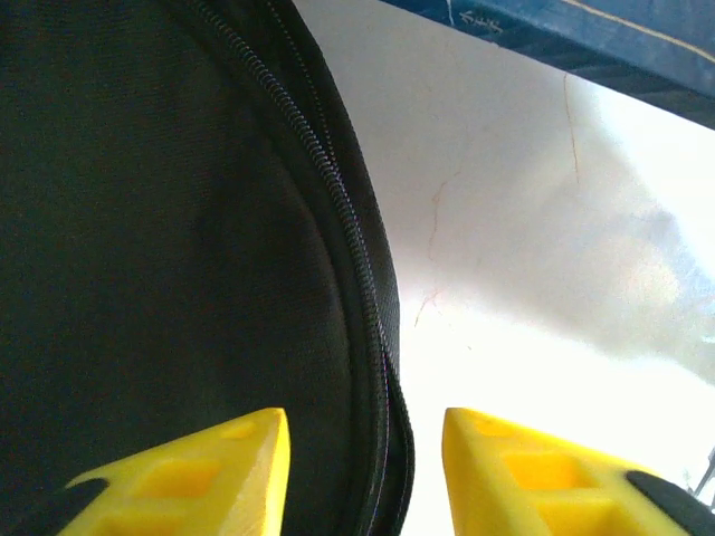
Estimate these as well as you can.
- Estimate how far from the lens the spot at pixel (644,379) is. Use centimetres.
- The spot at pixel (644,379) sits about 28.0 cm away.
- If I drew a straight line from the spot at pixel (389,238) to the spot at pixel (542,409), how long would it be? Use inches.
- Close to 5.2 in.
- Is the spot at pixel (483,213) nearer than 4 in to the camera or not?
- Nope
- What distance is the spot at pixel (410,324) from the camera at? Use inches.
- It's 8.1 in away.
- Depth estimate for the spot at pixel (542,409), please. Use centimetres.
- About 24.2 cm.
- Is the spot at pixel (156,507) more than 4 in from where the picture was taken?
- Nope
